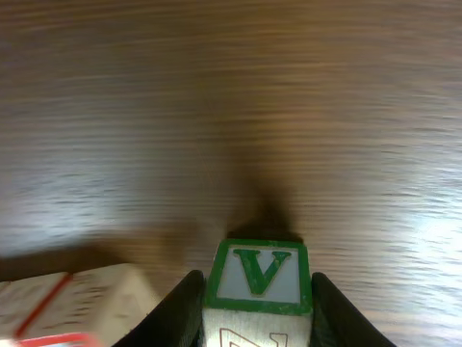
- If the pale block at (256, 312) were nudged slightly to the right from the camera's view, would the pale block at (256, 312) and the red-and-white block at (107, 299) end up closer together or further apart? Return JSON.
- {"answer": "further apart"}
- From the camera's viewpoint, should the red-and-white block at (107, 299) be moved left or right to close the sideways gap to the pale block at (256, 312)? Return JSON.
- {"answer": "right"}
